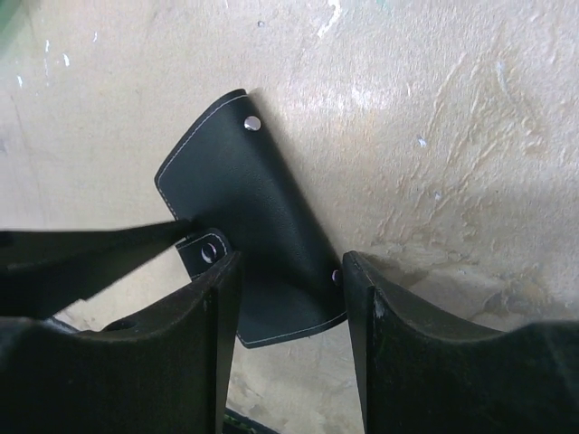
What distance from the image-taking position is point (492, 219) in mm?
117

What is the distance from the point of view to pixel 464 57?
0.108 meters

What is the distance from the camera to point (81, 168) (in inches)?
9.76

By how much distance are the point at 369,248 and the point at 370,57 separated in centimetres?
7.2

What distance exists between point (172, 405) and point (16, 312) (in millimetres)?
89

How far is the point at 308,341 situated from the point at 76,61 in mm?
214

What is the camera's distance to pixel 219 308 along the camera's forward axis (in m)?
0.101

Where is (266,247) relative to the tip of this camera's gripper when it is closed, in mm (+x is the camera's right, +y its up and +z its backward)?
(-12, 5, -7)

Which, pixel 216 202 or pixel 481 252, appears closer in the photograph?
pixel 481 252

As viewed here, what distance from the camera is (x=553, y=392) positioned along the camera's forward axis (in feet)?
0.110

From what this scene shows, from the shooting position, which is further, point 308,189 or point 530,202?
point 308,189

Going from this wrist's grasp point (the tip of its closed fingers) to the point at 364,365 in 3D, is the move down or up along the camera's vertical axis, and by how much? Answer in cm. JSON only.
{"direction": "down", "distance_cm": 2.7}

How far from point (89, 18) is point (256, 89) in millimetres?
122

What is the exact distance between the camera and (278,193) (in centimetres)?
14.8

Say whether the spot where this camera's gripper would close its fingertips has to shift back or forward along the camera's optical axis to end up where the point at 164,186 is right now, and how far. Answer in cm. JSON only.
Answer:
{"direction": "forward", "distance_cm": 3.2}

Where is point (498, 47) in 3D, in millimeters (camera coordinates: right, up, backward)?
(59, 51, -102)

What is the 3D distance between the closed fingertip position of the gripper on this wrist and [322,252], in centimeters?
1.3

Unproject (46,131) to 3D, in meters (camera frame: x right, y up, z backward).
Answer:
(-0.185, 0.067, -0.260)

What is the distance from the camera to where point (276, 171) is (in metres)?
0.148

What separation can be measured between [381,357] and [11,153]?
35.7cm

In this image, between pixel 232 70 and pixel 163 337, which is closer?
pixel 163 337

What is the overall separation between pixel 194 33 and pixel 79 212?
181 millimetres

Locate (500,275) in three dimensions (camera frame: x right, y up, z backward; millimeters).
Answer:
(71, -18, -121)

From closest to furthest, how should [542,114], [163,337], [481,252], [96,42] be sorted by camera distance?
[163,337]
[542,114]
[481,252]
[96,42]

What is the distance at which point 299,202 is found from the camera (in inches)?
5.92

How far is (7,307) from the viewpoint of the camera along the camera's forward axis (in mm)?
115

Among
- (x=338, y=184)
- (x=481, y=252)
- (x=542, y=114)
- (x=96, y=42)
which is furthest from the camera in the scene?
(x=96, y=42)
